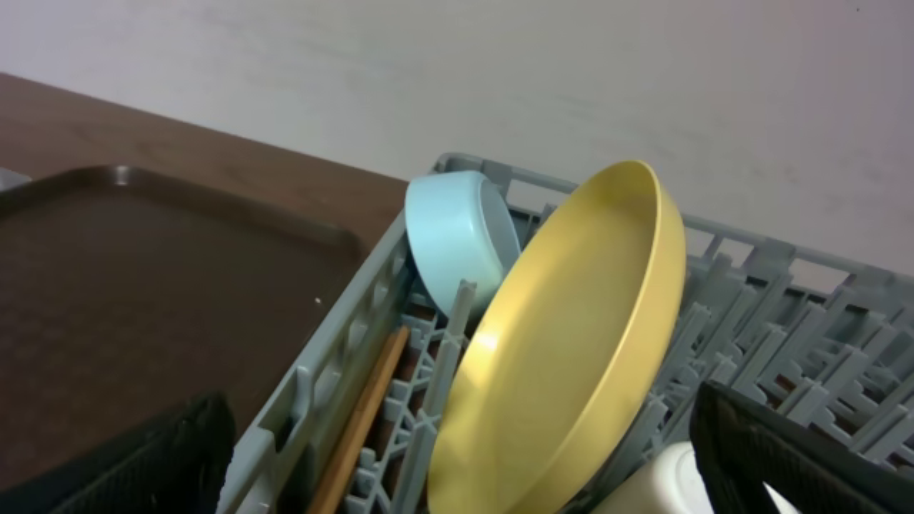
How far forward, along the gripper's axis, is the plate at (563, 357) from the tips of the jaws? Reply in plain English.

Roughly 13.3 cm ahead of the tips.

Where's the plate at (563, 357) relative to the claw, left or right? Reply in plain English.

Right, no doubt.

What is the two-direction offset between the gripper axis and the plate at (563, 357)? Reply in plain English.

Go 5.9 cm to the right and 8.3 cm down.

